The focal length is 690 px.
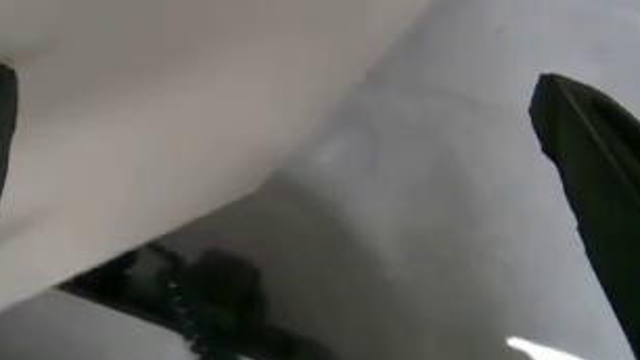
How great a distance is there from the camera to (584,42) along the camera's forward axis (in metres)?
0.60

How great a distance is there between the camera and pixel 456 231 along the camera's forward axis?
0.64 metres

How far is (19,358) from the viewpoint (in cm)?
50.5

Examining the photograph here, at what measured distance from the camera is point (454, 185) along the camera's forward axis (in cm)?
63.8

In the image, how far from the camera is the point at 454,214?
641 mm

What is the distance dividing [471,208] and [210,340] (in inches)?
11.15

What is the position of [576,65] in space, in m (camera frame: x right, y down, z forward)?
(0.216, -0.099, 0.606)

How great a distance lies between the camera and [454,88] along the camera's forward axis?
63.0cm

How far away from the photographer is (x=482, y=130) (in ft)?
2.06

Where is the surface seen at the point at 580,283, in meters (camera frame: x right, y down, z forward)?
(0.219, 0.086, 0.628)

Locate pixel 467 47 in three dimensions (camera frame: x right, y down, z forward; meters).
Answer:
(0.130, -0.120, 0.625)

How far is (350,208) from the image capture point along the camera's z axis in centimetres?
66.4

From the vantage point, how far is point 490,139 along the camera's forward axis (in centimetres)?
62.6
